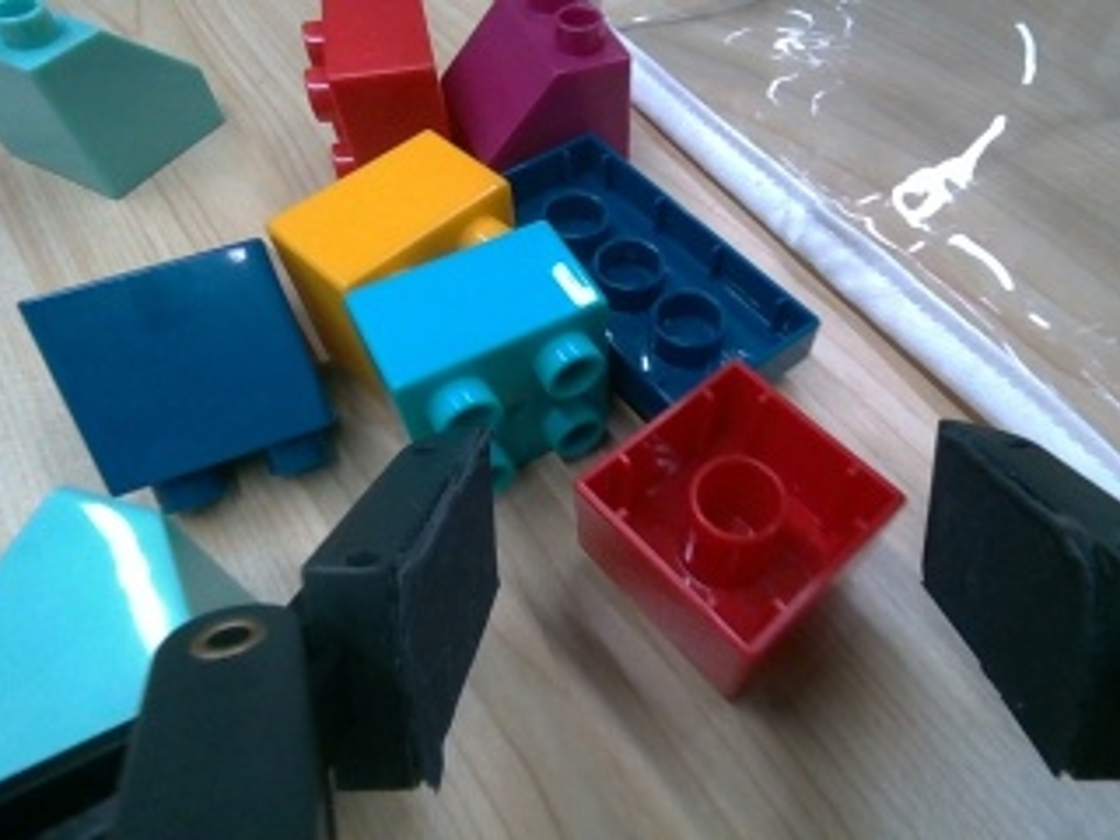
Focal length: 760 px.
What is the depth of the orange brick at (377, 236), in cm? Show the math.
Real size: about 3.6 cm
Endpoints: (313, 320), (450, 143)
Size in the image = sqrt((450 - 313)^2 + (320 - 143)^2) = 224 px
Depth = focal length * real size / size in the image = 760 * 3.6 / 224 = 12.2 cm
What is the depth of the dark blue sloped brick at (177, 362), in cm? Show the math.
Real size: about 3.5 cm
Endpoints: (144, 267), (223, 495)
Size in the image = sqrt((223 - 144)^2 + (495 - 267)^2) = 241 px
Depth = focal length * real size / size in the image = 760 * 3.5 / 241 = 11.0 cm
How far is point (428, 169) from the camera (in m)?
0.12
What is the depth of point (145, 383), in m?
0.11
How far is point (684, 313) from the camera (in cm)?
13.3
